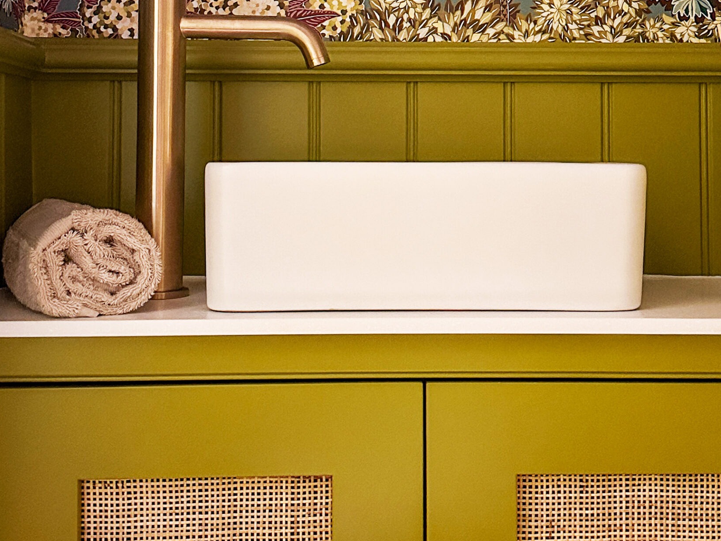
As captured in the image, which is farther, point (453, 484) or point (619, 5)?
point (619, 5)

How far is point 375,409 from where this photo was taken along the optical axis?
0.91m

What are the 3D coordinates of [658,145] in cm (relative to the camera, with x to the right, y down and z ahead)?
(43, -18, 126)

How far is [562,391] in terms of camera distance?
0.91 metres

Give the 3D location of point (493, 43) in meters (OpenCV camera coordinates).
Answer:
(0.19, -0.32, 1.25)

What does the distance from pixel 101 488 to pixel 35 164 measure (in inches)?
21.7

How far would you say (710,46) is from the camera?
123 cm

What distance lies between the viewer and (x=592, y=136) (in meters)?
1.27

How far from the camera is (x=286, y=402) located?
913 mm

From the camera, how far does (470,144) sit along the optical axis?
1.27 meters

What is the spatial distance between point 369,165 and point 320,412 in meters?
0.26

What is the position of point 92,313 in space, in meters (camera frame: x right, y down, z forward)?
(-0.28, 0.04, 0.94)

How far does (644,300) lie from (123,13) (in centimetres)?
80

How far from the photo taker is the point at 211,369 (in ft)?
3.00

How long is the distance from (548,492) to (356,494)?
0.65 ft

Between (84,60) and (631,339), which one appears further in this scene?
(84,60)

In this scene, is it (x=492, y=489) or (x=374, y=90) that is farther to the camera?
(x=374, y=90)

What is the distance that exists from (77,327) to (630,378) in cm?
56

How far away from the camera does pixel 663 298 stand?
1060mm

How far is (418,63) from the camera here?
124cm

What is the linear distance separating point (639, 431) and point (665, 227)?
46 centimetres
